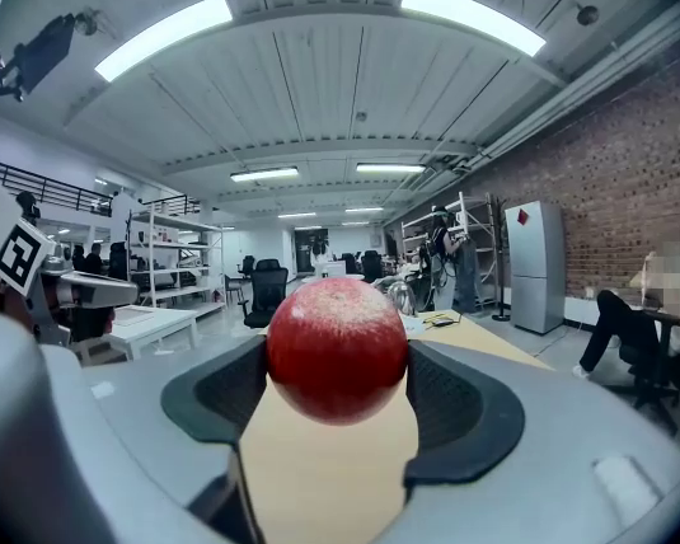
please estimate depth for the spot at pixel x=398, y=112 It's about 186.1 centimetres away.
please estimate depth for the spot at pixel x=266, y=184 It's about 395.5 centimetres away.
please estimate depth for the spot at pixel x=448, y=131 It's about 218.1 centimetres away.
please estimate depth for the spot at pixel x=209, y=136 It's about 194.1 centimetres away.
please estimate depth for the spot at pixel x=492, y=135 It's about 210.9 centimetres away.
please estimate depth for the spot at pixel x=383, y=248 It's about 553.7 centimetres away.
